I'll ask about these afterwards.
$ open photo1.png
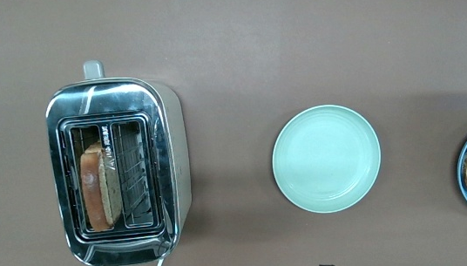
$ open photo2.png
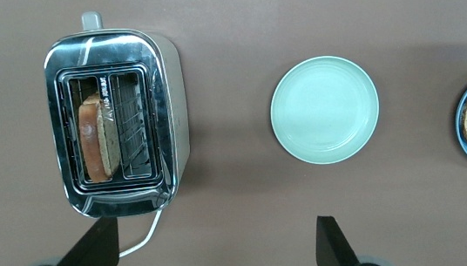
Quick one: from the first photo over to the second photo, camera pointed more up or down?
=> down
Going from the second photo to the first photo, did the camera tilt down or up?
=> up
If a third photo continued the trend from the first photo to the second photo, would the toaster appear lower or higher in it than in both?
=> higher
